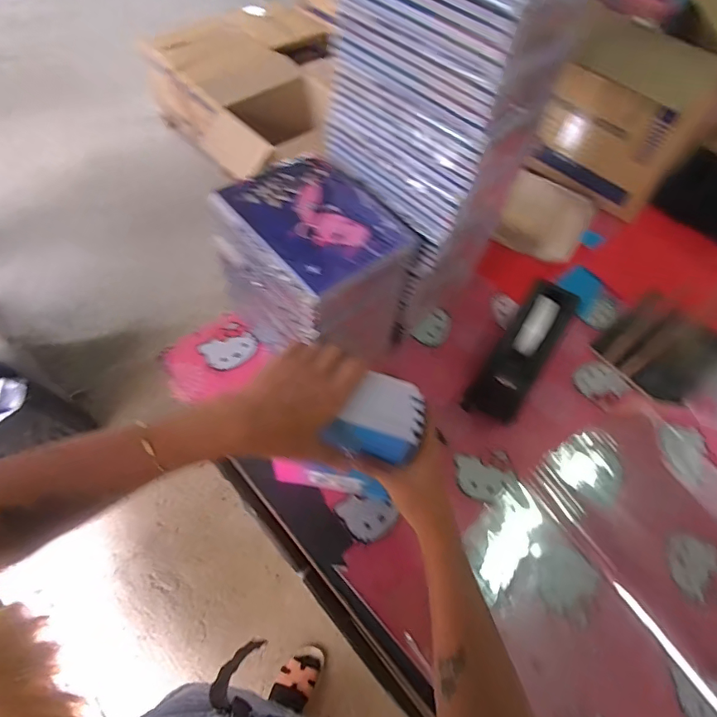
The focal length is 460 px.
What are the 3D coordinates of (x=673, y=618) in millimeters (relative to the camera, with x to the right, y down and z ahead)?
(419, 345, 615)

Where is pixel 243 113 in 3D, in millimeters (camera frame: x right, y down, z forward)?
(-502, -1066, 2008)

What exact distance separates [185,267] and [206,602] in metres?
1.133

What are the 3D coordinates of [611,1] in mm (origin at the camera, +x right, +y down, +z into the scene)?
(552, -779, 1008)

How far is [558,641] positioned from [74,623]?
1390 mm

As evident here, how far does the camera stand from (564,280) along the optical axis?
0.836 m

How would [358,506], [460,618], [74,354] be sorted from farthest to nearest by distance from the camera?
[74,354], [358,506], [460,618]

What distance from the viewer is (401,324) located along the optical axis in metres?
0.674

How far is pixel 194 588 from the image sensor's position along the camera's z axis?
4.395 ft

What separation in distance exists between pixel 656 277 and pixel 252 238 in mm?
707

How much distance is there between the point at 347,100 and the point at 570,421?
1.731ft

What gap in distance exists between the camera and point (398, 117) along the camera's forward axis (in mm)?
507

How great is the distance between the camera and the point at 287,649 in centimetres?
126.1

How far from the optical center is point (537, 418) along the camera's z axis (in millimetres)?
668

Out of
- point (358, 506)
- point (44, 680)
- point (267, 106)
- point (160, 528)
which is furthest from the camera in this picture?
point (267, 106)

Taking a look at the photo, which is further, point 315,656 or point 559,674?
point 315,656

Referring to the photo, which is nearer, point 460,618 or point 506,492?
point 460,618

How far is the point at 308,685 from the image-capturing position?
1.184 metres

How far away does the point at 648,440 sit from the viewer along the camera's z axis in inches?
27.51

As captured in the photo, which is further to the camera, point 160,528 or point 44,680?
point 160,528

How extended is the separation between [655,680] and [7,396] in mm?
1493

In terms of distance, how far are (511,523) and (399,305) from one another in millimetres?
318

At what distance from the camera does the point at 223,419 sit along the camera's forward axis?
370 mm
